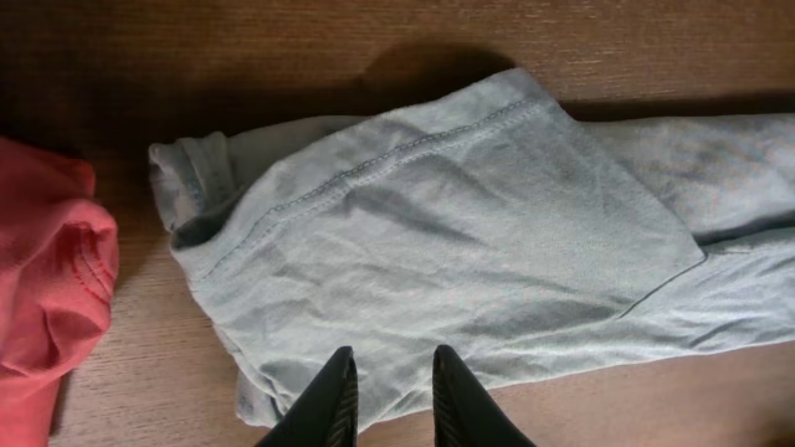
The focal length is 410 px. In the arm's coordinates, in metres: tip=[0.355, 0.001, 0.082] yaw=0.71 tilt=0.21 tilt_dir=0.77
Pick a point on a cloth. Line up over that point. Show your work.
Cloth: pixel (454, 227)
Going straight down, the gripper lands at: (354, 222)
Offset right in the picture ≈ 0.045 m
Offset up in the picture ≈ -0.009 m
Picture right, in the arm's axes = (cos(yaw), sin(yaw)) = (cos(0.71), sin(0.71)) = (0.758, 0.652)
Picture up, in the arm's axes = (-sin(yaw), cos(yaw)) = (-0.652, 0.758)
Move = offset right × picture right + offset up × picture up = 0.045 × (0.758, 0.652) + (-0.009) × (-0.652, 0.758) = (0.040, 0.023) m
Target = tip + move = (0.355, 0.001) + (0.040, 0.023) = (0.395, 0.024) m
Length of the move = √(0.040² + 0.023²) = 0.046 m
Lined up before moving (within 0.02 m)? 0.046 ≥ 0.02, so no
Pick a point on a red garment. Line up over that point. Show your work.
Red garment: pixel (54, 191)
Going straight down, the gripper lands at: (354, 222)
Offset right in the picture ≈ -0.086 m
Offset up in the picture ≈ 0.032 m
Picture right, in the arm's axes = (cos(yaw), sin(yaw)) = (cos(0.71), sin(0.71)) = (0.758, 0.652)
Picture up, in the arm's axes = (-sin(yaw), cos(yaw)) = (-0.652, 0.758)
Move = offset right × picture right + offset up × picture up = -0.086 × (0.758, 0.652) + 0.032 × (-0.652, 0.758) = (-0.086, -0.032) m
Target = tip + move = (0.355, 0.001) + (-0.086, -0.032) = (0.269, -0.031) m
Length of the move = √((-0.086)² + (-0.032)²) = 0.092 m
Lined up before moving (within 0.02 m)? 0.092 ≥ 0.02, so no
